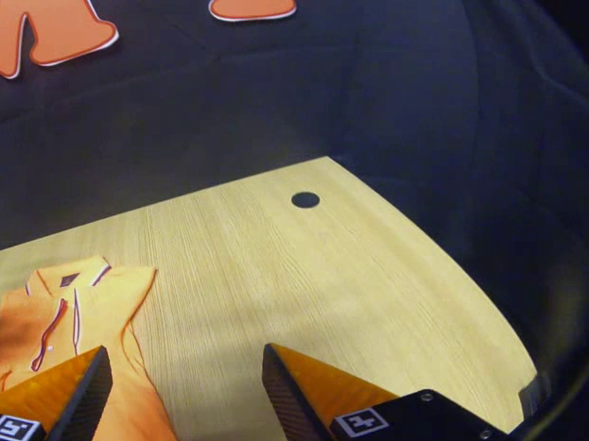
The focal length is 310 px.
Need depth of the surface at (152,209) from the camera.
Answer: 58.0 cm
Which one's further back, the surface at (269,433) or the surface at (232,239)?
Answer: The surface at (232,239)
Which one is deeper in the image, the surface at (58,268) or the surface at (10,75)?
Answer: The surface at (58,268)
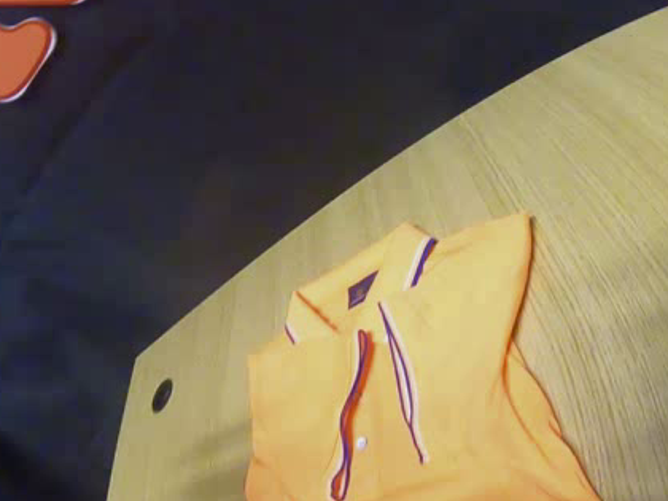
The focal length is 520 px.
Need depth of the shirt at (403,417) from the camera.
Answer: 31.4 cm
Which one's further back, the surface at (205,301) or the surface at (541,322)?
Answer: The surface at (205,301)
Which one is deeper in the image, the surface at (357,163) or the surface at (115,398)?
Answer: The surface at (115,398)
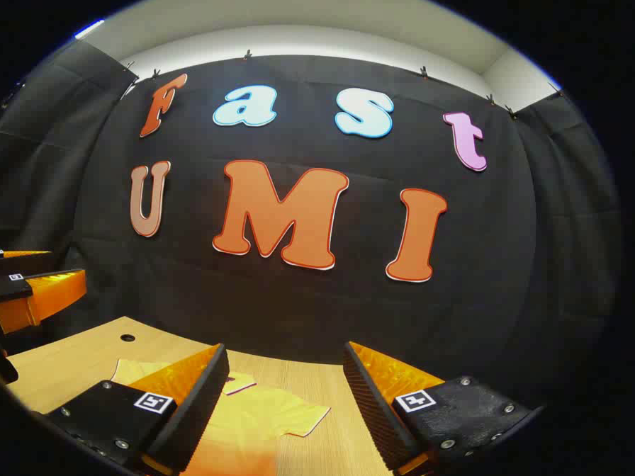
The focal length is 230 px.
Need depth of the surface at (178,165) from the camera.
Answer: 59.1 cm
